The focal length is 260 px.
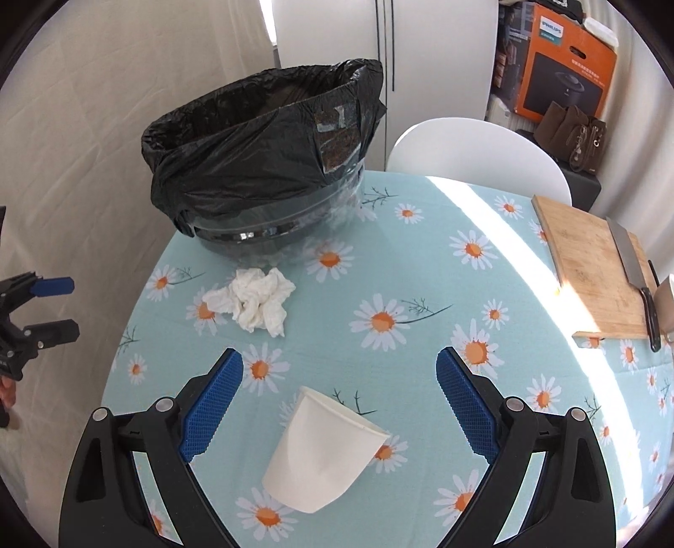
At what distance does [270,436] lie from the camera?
0.661ft

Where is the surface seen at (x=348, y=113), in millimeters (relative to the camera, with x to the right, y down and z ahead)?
(10, -132, 175)

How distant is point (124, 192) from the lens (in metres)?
0.399

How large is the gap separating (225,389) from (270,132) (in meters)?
0.154

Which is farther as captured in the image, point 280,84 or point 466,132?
point 466,132

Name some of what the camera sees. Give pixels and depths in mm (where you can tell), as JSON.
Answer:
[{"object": "cleaver", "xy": [632, 257]}, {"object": "crumpled white tissue", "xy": [255, 302], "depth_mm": 244}, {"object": "wooden cutting board", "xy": [594, 270]}, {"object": "white chair", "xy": [476, 152], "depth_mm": 388}, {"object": "white paper cup", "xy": [327, 451], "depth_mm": 146}, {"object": "brown bag", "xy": [573, 135]}]

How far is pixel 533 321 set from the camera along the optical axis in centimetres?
23.4

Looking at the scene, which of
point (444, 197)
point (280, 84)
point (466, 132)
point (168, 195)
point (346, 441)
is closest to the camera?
point (346, 441)

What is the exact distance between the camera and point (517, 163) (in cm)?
36.3

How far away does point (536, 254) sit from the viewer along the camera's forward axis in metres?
0.281

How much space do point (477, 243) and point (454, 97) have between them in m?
1.056

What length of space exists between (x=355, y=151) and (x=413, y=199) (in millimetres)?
168

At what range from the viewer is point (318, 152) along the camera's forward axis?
0.591 ft

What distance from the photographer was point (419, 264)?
289 millimetres

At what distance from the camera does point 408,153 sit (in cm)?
41.4

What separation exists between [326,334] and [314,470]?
5.35 inches

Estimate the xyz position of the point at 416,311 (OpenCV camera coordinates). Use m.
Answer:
(0.084, 0.032, 0.258)

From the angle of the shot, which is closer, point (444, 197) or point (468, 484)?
point (468, 484)
